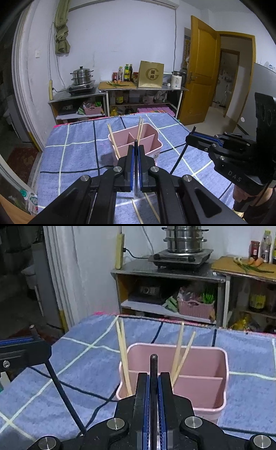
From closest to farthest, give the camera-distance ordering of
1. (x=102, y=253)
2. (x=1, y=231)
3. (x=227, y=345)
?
(x=227, y=345) → (x=102, y=253) → (x=1, y=231)

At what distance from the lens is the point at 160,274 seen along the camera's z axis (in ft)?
4.078

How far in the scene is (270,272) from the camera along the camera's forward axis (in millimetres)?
994

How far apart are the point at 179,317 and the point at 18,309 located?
2484 mm

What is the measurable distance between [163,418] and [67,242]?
1.249 m

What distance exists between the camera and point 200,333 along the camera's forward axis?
58.3 cm

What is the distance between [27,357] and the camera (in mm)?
140

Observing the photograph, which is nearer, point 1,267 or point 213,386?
point 213,386

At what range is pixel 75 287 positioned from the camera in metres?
1.257

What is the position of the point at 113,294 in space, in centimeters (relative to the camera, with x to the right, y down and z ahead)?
(-16.8, -30.3, 150.4)

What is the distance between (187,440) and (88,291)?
4.323 ft

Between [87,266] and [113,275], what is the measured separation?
0.244 m

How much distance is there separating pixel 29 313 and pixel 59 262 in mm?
1760

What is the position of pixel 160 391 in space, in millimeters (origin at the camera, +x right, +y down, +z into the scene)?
(11, 26, 103)

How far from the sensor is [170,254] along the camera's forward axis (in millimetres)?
1251

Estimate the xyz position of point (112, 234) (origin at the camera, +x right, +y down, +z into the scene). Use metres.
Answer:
(-0.170, -0.670, 1.315)

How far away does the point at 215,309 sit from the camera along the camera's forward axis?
1236 mm

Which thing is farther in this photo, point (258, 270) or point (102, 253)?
point (102, 253)

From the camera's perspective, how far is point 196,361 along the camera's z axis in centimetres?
33.3

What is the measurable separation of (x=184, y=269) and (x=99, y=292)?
0.556m

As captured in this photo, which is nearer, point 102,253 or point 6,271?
point 102,253

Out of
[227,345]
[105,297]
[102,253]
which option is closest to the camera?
[227,345]

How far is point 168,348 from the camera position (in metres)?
0.338
